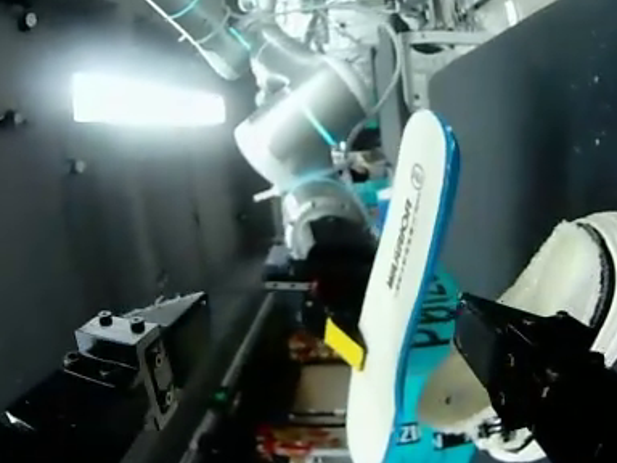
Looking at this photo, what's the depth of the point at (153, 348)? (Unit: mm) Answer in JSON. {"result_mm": 74}
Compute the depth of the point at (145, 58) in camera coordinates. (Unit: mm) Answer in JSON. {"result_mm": 2731}
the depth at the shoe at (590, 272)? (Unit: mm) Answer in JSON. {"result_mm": 133}
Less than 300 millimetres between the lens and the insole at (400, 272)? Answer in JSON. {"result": true}
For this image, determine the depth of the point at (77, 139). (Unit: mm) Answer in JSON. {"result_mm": 2162}
